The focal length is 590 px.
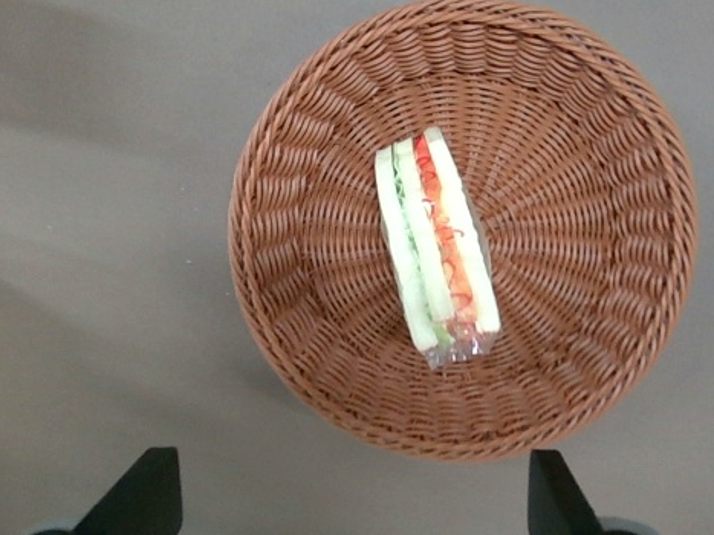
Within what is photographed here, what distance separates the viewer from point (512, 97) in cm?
39.1

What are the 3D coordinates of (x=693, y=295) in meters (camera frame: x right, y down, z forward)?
(0.245, 0.021, 0.413)

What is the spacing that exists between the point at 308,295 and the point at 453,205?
0.14m

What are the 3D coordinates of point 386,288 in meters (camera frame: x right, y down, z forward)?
(0.021, 0.014, 0.418)

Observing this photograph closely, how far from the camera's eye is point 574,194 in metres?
0.39

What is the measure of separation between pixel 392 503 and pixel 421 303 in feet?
0.72

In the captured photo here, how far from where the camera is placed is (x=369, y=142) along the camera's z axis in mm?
403

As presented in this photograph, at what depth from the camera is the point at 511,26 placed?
34.4 centimetres

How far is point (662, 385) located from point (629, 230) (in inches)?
5.02

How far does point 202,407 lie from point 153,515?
13.15 inches

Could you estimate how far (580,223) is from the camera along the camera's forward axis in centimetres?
39.6

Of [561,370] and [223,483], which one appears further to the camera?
[223,483]

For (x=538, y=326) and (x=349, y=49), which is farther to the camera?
(x=538, y=326)

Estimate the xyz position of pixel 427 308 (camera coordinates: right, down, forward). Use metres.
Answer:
(0.037, 0.021, 0.312)

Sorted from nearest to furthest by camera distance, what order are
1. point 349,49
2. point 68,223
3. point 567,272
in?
point 349,49
point 567,272
point 68,223

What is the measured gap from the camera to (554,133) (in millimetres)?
390

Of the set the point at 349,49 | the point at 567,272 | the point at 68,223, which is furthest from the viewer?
the point at 68,223

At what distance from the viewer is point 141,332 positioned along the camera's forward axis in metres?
0.45

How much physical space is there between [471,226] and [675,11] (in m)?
0.22

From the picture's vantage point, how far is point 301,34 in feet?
1.34

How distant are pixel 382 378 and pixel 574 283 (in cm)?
15.1

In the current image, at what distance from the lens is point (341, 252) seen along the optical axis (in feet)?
1.38

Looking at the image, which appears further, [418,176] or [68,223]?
[68,223]
